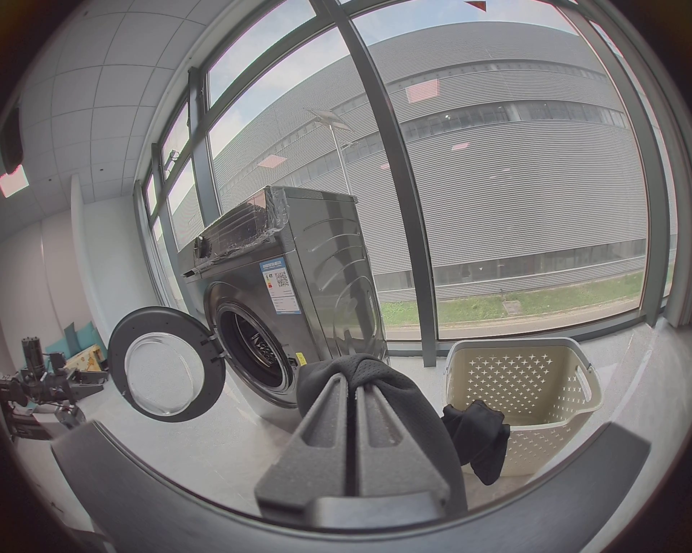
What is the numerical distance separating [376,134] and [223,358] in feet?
3.812

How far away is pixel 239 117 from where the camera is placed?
1028 millimetres

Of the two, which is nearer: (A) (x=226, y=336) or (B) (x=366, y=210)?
(A) (x=226, y=336)

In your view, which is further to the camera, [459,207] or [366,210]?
[366,210]

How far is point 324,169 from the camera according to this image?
89.6 centimetres

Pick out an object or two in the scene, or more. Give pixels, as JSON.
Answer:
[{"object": "basket", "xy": [527, 388]}, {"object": "garment", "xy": [375, 377]}]

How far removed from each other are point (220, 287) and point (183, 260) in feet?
0.790

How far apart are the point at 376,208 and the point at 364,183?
13.3cm

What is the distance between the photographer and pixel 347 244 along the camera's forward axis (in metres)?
0.532

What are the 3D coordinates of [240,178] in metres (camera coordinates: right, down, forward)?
(-0.786, -0.727, 1.185)

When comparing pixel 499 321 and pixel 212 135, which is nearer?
pixel 499 321

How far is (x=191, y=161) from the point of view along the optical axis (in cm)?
118.3

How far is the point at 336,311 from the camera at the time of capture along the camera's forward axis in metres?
0.428

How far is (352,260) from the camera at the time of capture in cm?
54.5

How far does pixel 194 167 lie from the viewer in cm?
118.5

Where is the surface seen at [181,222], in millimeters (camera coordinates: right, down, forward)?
(-2027, -660, 1792)

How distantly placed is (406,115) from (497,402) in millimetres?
1190

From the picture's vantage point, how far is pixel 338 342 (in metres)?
0.419
